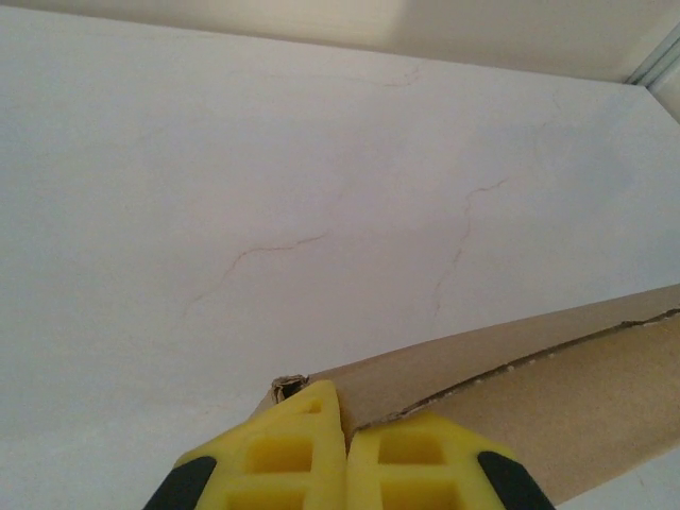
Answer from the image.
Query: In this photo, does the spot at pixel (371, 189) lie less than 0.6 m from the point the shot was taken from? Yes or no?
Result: yes
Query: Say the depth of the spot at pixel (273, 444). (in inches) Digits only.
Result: 2.8
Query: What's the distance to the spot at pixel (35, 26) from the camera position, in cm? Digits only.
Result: 38.8
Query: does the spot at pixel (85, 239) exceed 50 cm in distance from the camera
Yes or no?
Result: no
